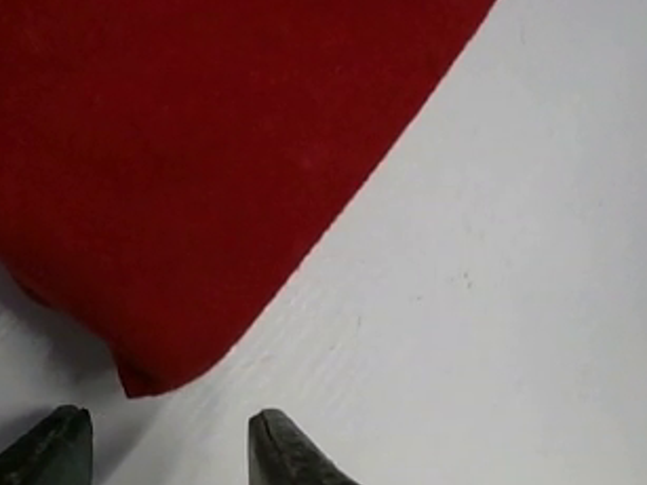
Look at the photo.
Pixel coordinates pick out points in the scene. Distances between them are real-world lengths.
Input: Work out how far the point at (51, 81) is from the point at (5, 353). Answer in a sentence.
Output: The point at (51, 81) and the point at (5, 353) are 4.7 cm apart.
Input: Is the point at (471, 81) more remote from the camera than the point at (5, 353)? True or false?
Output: true
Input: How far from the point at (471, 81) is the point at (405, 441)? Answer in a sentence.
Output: The distance separating the point at (405, 441) and the point at (471, 81) is roughly 9.0 cm.
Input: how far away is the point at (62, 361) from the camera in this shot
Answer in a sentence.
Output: The point at (62, 361) is at a depth of 13.9 cm.
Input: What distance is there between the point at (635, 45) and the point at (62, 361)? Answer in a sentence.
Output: The Euclidean distance from the point at (635, 45) to the point at (62, 361) measures 19.9 cm.
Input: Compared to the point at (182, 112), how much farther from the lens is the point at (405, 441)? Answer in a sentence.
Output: The front-to-back separation from the point at (182, 112) back to the point at (405, 441) is 8.2 cm.
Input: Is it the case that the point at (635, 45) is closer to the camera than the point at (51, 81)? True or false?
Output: false
